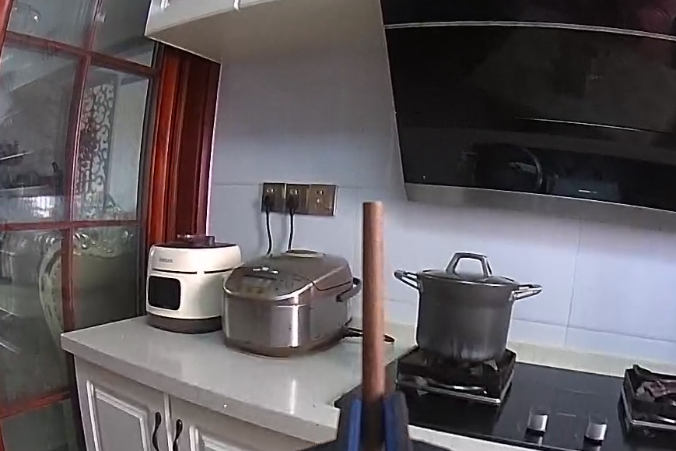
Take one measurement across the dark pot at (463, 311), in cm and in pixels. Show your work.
Real span ≈ 25.3 cm
Opposite edges: (416, 323), (540, 287)
Apparent span = √((540 − 416)² + (323 − 287)²) = 129 px
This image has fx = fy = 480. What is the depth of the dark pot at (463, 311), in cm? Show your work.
Distance = focal length × real span / apparent span = 480 × 25.3 / 129 = 94.1 cm
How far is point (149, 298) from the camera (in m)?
1.174
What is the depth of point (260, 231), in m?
1.475
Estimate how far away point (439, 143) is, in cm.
105.6
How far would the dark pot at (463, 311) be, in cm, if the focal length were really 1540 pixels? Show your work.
Distance = focal length × real span / apparent span = 1540 × 25.3 / 129 = 302.0 cm
